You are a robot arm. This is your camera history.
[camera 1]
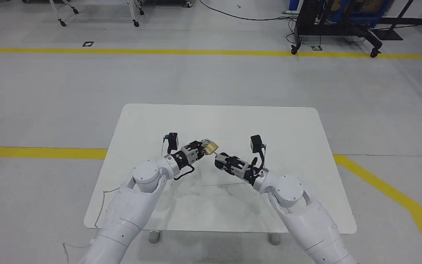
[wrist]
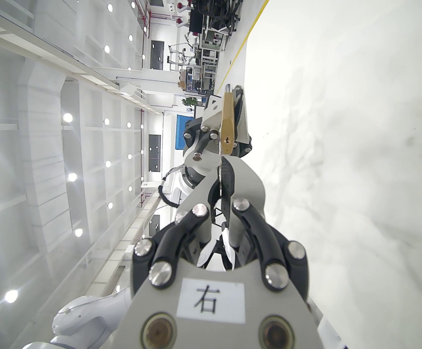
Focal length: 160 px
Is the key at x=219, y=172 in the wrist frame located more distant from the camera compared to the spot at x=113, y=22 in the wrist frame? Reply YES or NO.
NO
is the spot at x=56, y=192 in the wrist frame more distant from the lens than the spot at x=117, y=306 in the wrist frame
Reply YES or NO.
YES
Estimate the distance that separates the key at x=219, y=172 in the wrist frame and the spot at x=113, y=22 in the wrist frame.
Approximately 20.1 ft
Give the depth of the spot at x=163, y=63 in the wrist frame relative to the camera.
Approximately 18.7 ft
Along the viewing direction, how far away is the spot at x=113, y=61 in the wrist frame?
Approximately 14.2 ft
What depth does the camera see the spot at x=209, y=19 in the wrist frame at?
Approximately 12.0 ft
